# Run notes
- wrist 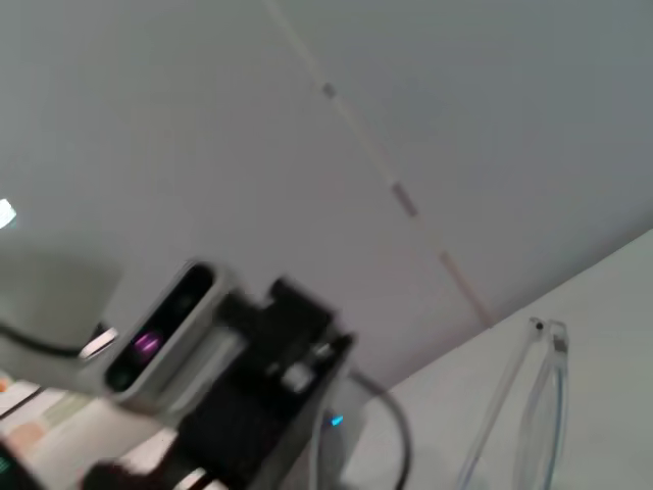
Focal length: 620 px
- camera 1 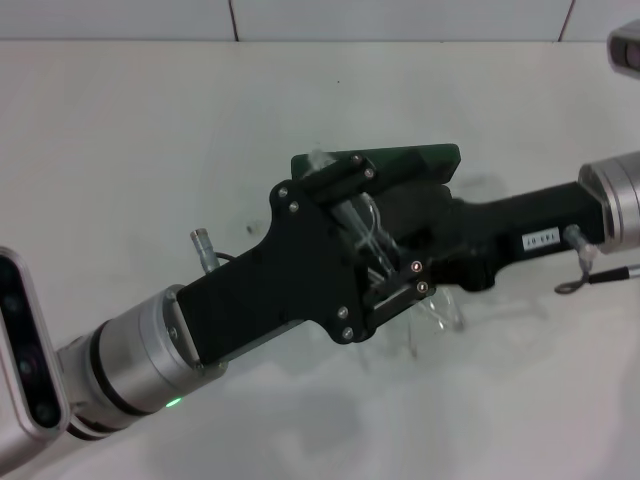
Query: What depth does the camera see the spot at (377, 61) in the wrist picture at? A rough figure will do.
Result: 0.66 m
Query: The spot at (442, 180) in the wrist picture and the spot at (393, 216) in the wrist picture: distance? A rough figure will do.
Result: 0.07 m
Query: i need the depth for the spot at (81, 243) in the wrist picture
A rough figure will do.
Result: 0.70 m
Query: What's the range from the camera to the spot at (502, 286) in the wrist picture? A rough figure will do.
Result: 0.74 m
